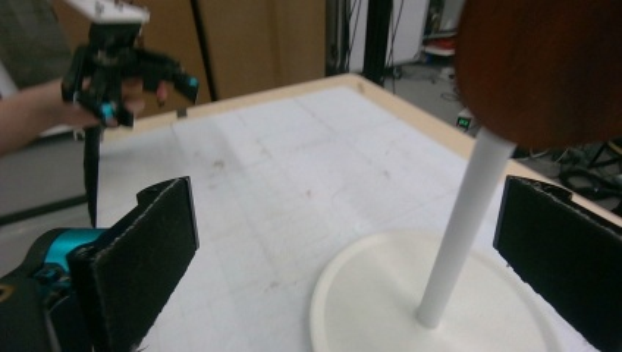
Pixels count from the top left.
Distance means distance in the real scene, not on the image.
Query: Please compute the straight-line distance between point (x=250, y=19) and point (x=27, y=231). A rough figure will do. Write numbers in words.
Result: One thousand four hundred seventy-one millimetres.
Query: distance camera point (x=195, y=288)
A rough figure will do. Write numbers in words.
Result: Three hundred eighteen millimetres.
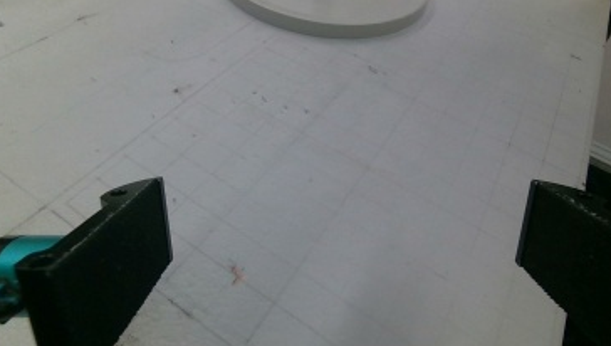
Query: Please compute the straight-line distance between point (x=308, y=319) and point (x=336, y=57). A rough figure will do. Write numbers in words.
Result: Two hundred five millimetres.
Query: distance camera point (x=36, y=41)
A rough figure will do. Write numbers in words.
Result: Two hundred sixty-seven millimetres.
